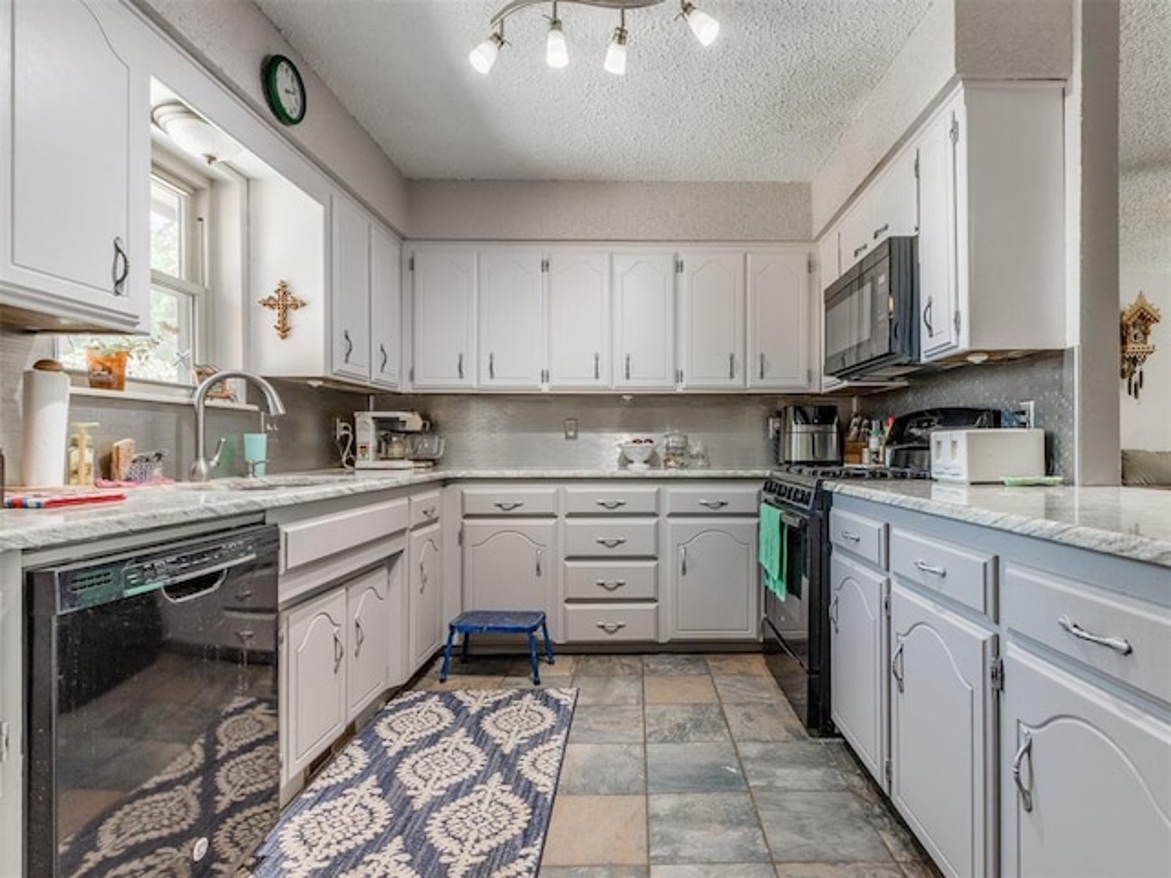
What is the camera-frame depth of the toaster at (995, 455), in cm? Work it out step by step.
Opposite edges: (930, 456), (1046, 455)
True span parallel to the image plane ≈ 36.0 cm
Span in pixels = √((1046 - 930)² + (456 - 455)²) = 116 px
Focal length ≈ 630 px
Distance = focal length · true span / span in pixels = 630 · 36.0 / 116 = 195.5 cm
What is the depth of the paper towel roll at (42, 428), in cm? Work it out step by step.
Opposite edges: (46, 369), (42, 488)
True span parallel to the image plane ≈ 28.9 cm
Span in pixels = √((46 - 42)² + (488 - 369)²) = 119 px
Distance = focal length · true span / span in pixels = 630 · 28.9 / 119 = 153.0 cm
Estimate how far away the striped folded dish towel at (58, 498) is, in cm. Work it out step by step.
Opposite edges: (5, 501), (126, 498)
True span parallel to the image plane ≈ 26.0 cm
Span in pixels = √((126 - 5)² + (501 - 498)²) = 121 px
Distance = focal length · true span / span in pixels = 630 · 26.0 / 121 = 135.4 cm
